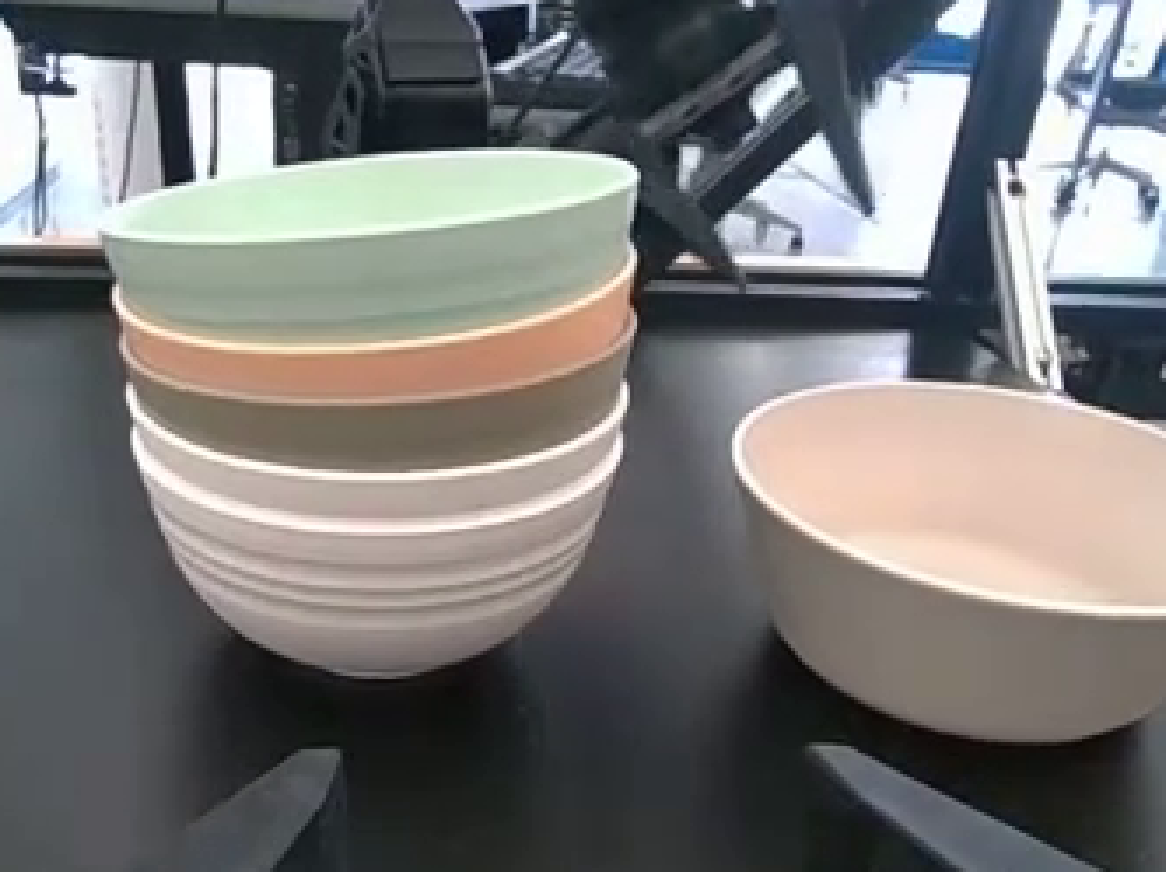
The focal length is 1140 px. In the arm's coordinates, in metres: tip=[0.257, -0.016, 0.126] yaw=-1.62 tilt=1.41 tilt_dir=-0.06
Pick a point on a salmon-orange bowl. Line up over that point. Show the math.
Salmon-orange bowl: at (460, 365)
Where the gripper would land: below the picture
Error right in the picture ≈ -0.014 m
Error up in the picture ≈ 0.196 m
Picture right, in the arm's axes = (cos(yaw), sin(yaw)) = (cos(-1.62), sin(-1.62)) = (-0.049, -0.999)
Picture up, in the arm's axes = (-sin(yaw), cos(yaw)) = (0.999, -0.049)
Move = error right × picture right + error up × picture up = -0.014 × (-0.049, -0.999) + 0.196 × (0.999, -0.049) = (0.196, 0.004) m
New position = tip + move = (0.257, -0.016) + (0.196, 0.004) = (0.453, -0.012) m
Distance to move = √(0.196² + 0.004²) = 0.196 m
Lined up already (within 0.02 m)? 0.196 ≥ 0.02, so no
